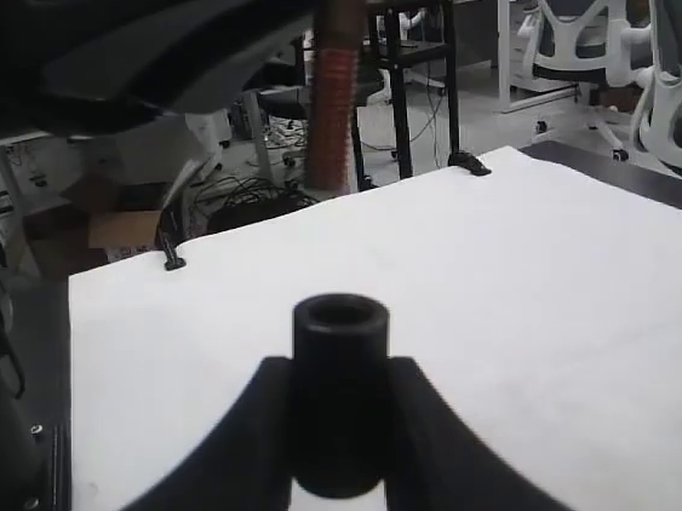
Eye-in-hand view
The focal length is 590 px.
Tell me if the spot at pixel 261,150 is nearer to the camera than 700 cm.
Yes
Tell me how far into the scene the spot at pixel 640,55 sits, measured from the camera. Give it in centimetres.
Approximately 240.3 cm
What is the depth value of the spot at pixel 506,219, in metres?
Approximately 0.644 m
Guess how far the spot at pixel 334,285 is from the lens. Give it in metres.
Approximately 0.567 m
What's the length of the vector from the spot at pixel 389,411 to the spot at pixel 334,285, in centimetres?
Approximately 46.3 cm
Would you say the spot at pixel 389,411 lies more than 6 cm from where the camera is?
Yes
